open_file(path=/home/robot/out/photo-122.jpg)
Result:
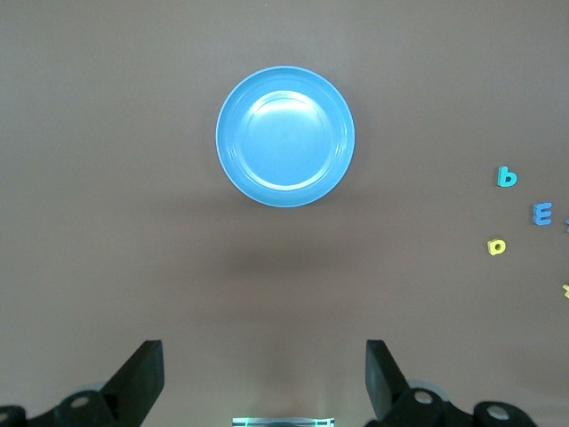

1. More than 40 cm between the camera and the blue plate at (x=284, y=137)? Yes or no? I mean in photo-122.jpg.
Yes.
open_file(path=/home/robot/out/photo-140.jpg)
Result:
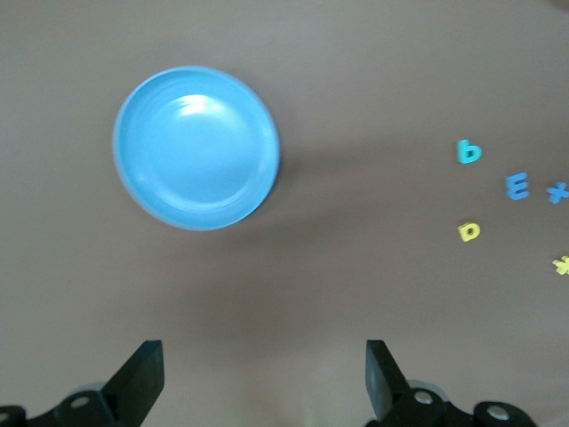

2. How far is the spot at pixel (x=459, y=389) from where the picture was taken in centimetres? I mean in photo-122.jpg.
63 cm.
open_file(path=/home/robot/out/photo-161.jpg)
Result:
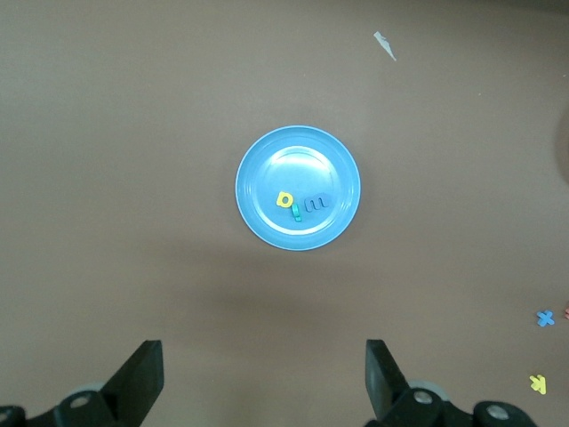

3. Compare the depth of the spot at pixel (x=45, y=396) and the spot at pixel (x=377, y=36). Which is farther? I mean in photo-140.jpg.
The spot at pixel (x=45, y=396).
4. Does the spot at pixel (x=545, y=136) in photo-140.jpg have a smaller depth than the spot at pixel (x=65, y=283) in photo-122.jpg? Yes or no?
Yes.
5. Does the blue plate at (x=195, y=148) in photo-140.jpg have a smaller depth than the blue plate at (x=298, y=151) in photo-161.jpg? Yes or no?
Yes.
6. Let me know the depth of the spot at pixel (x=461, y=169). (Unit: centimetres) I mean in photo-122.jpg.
53 cm.
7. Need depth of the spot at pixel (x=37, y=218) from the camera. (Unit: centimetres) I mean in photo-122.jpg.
54 cm.
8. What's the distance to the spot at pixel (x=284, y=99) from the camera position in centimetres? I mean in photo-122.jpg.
49 cm.
